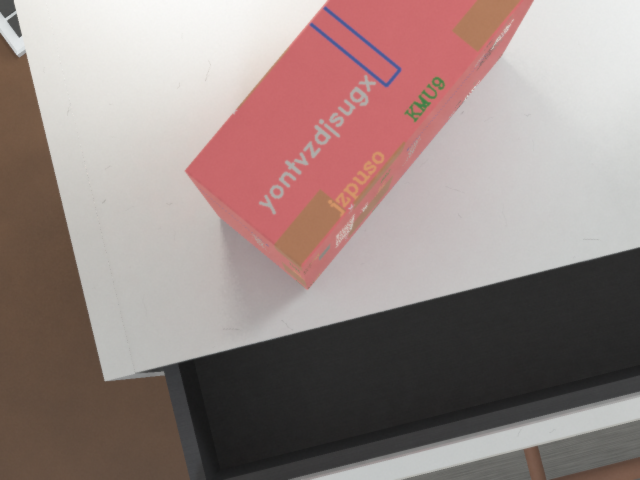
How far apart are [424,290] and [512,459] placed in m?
0.478

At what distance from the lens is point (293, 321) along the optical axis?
2.649ft

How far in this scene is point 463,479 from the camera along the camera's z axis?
125.3 cm

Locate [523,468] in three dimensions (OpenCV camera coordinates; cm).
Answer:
(15.5, 17.4, 125.3)

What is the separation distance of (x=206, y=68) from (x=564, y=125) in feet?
0.588

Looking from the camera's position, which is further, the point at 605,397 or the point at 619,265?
the point at 619,265

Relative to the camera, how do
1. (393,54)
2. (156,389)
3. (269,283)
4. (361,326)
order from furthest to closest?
(156,389)
(361,326)
(269,283)
(393,54)

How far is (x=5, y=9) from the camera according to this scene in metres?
1.282

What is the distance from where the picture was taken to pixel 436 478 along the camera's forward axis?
1.253m

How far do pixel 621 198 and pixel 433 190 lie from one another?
9.3 cm

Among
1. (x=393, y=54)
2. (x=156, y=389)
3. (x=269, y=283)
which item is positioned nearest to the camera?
(x=393, y=54)

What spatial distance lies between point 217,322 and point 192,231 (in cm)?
4.6

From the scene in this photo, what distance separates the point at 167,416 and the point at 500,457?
0.258 m

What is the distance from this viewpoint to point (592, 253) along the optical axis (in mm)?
809

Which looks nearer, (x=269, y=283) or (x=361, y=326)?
(x=269, y=283)

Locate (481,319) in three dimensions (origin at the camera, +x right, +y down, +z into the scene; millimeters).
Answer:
(94, 46, 957)

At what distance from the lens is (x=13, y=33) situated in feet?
4.211

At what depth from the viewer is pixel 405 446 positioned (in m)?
0.845

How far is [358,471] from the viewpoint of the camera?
2.687 feet

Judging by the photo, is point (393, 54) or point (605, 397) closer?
point (393, 54)

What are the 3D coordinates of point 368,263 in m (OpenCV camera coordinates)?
(0.024, 0.012, 0.809)

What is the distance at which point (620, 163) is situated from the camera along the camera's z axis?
2.665 ft

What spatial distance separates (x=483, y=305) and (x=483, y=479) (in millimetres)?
330
